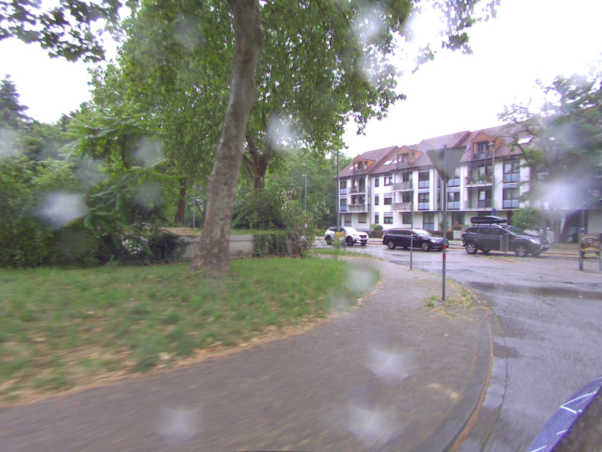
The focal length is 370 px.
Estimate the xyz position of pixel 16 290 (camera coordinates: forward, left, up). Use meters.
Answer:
(6.07, 4.88, -1.07)

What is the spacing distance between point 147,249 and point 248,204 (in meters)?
6.56

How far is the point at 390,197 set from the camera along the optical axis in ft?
182

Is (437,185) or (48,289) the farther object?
(437,185)

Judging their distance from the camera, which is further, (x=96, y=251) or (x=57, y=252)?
(x=96, y=251)

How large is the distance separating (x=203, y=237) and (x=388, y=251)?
18.2 metres

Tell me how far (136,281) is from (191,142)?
14.3m

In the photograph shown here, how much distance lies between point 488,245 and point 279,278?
17.8 m

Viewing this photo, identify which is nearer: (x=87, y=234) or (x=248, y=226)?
(x=87, y=234)

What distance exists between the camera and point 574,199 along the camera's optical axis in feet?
112

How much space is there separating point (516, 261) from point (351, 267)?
901cm

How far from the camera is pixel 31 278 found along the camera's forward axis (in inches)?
291

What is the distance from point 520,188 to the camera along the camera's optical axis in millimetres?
41248

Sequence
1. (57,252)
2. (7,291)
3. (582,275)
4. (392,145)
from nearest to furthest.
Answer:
1. (7,291)
2. (57,252)
3. (582,275)
4. (392,145)

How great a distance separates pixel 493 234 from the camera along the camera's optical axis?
2183 cm

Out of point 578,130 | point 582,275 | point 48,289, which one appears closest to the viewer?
point 48,289

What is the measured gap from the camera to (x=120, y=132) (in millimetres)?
11799

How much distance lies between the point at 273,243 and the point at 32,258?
841 centimetres

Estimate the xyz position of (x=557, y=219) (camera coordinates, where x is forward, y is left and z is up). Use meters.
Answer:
(33.22, -21.45, 0.57)

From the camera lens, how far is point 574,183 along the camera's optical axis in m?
31.6

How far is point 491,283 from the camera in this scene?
10907 mm

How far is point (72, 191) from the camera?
1029cm

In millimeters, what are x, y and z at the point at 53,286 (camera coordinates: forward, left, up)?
(6568, 4556, -1074)
